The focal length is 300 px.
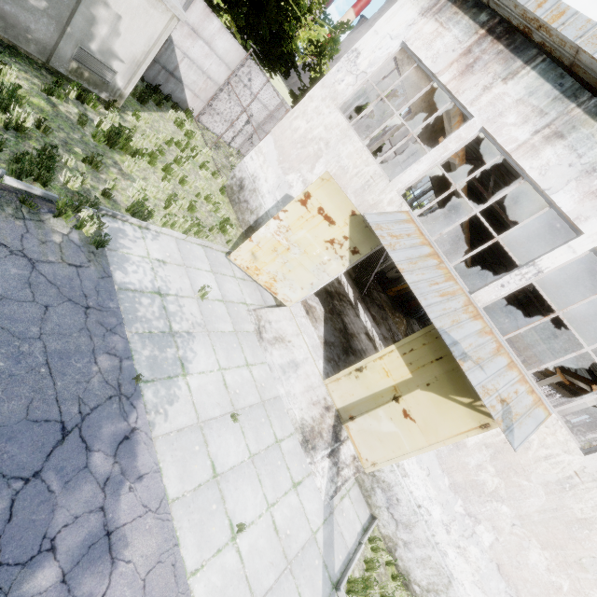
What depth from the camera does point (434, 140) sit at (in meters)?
16.2

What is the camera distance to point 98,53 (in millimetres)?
8156

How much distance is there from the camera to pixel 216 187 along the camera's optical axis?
40.5 feet

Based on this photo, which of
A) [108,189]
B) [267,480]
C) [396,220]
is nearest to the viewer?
[267,480]

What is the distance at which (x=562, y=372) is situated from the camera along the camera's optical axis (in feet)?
72.1

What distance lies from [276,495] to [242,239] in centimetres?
852

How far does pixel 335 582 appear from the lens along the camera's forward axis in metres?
6.30

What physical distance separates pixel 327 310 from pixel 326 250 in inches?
193

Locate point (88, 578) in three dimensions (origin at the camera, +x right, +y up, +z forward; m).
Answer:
(-2.49, -3.32, 3.54)

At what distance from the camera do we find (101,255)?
20.1 feet

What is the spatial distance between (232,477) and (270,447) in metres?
1.31

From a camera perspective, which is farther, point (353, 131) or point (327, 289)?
point (327, 289)

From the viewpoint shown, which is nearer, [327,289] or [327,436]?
[327,436]

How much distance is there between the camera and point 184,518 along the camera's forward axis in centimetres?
470

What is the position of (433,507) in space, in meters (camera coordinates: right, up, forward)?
(3.51, -5.46, 7.78)

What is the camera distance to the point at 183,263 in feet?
26.3

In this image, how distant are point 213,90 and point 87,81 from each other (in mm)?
6617

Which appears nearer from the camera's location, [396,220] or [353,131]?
[396,220]

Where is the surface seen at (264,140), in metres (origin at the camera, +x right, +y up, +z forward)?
(-1.36, 6.30, 11.90)

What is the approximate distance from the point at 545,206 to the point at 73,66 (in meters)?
17.6

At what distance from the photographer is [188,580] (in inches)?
169

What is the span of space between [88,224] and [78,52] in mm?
5672

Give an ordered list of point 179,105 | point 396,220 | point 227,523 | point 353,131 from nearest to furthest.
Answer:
1. point 227,523
2. point 396,220
3. point 353,131
4. point 179,105
